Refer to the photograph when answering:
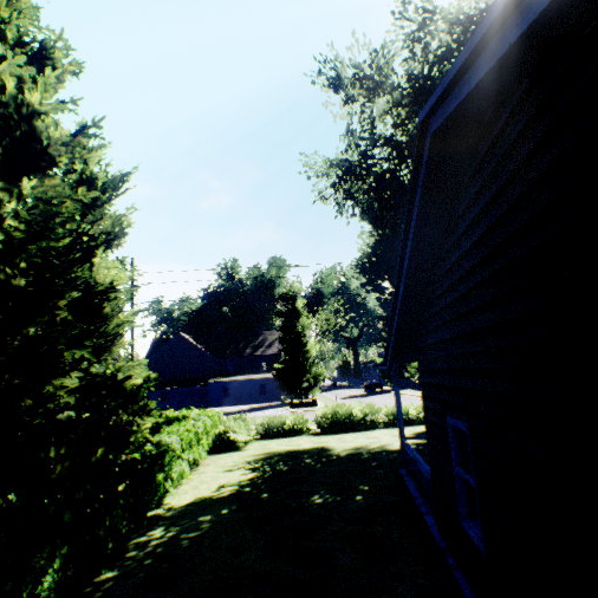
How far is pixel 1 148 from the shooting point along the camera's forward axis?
8.62 m

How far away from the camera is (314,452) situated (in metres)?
16.9

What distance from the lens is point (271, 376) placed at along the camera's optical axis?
5379 cm

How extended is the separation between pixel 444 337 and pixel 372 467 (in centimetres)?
952

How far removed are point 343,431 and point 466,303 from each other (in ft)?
62.0

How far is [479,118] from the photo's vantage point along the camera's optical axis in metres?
3.60

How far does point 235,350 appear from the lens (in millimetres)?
60179

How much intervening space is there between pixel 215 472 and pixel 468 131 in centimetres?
1466

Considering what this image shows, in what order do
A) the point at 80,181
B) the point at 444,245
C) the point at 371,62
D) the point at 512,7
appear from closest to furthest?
the point at 512,7 < the point at 444,245 < the point at 80,181 < the point at 371,62

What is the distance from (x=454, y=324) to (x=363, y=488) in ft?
26.3

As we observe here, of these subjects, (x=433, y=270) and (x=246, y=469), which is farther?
(x=246, y=469)

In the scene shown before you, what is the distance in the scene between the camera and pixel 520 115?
9.59 ft

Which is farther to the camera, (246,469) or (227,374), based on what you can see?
(227,374)

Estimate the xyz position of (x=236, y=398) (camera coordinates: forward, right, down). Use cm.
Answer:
(5291, -859, 1415)

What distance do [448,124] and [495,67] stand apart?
1.13 meters

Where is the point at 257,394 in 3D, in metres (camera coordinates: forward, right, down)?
(53.19, -5.81, 13.57)

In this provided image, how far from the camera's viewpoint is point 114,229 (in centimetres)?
1267

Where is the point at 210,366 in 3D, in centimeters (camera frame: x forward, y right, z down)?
(5850, -1346, 1066)

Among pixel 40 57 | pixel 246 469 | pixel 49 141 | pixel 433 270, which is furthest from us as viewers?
pixel 246 469

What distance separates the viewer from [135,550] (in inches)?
324

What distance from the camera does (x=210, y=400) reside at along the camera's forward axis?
52732 mm

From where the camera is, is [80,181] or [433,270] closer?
[433,270]

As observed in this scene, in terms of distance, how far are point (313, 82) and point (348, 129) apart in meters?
3.26
